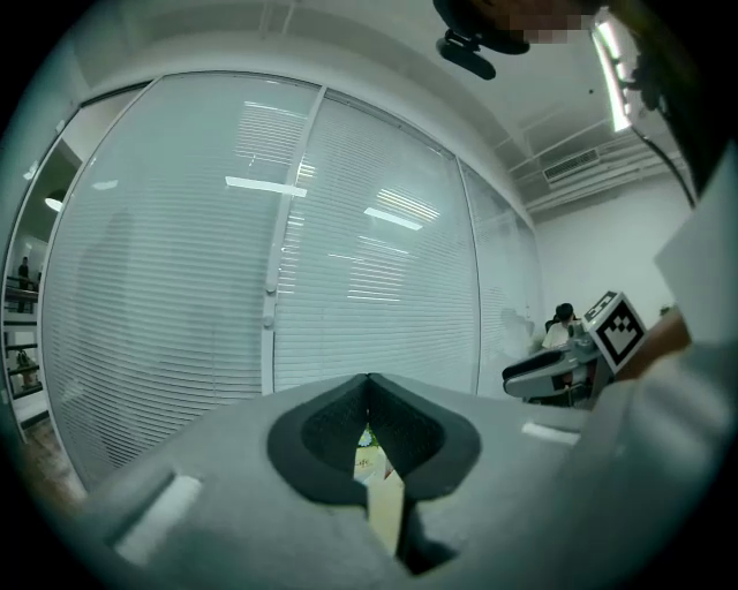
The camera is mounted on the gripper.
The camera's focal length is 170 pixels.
If I'm looking through this camera, how far away is point (403,304) (cm)? No need to be exact. Answer in JSON.

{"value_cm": 72}

If you measured from the camera, how much farther would point (489,256) be than point (314,149) (cm)? No need to be exact. Answer in JSON.

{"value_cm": 55}

How far is point (509,219) to point (300,319) (cm)? No need to be exact. Answer in JSON.

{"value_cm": 222}

Tell which is farther away: point (480,199) or point (300,319). Answer in JSON.

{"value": "point (480,199)"}

How do point (509,219) and point (352,371) compare, which is closer to the camera? Answer in JSON.

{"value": "point (352,371)"}

Straight-line distance, point (403,304) to point (489,256) (cm)? No need to be exact. Answer in JSON.

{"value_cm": 93}

Estimate how far point (352,371) lies from point (480,199) in the physical scene. [cm] No need to be exact. Answer in JSON.

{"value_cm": 159}

